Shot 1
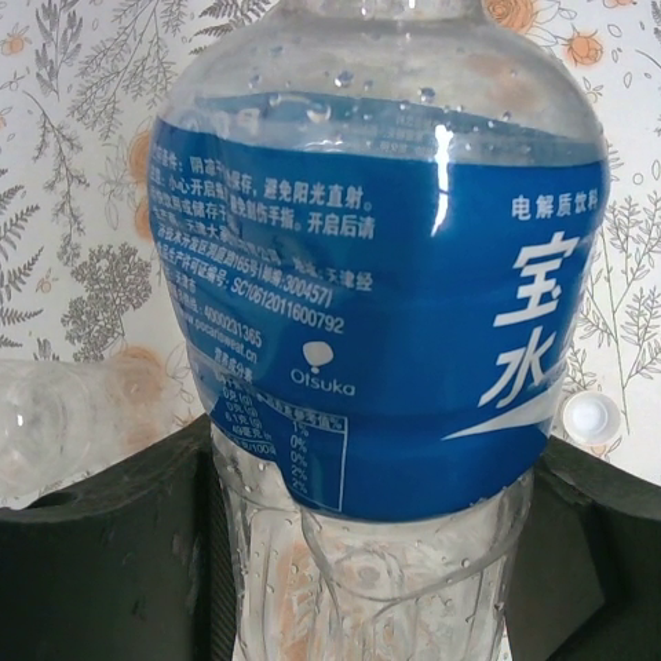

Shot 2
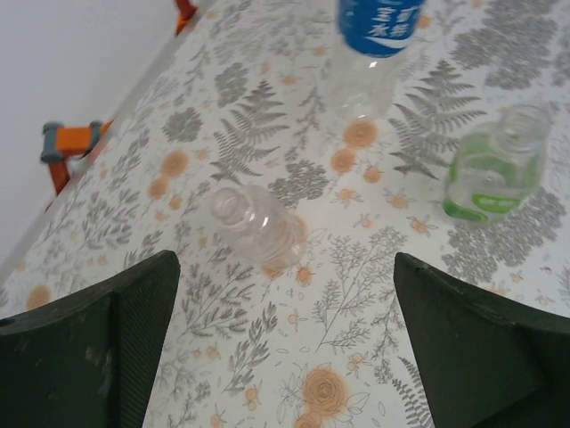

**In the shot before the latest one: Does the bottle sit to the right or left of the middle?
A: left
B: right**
A

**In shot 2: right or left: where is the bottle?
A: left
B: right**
B

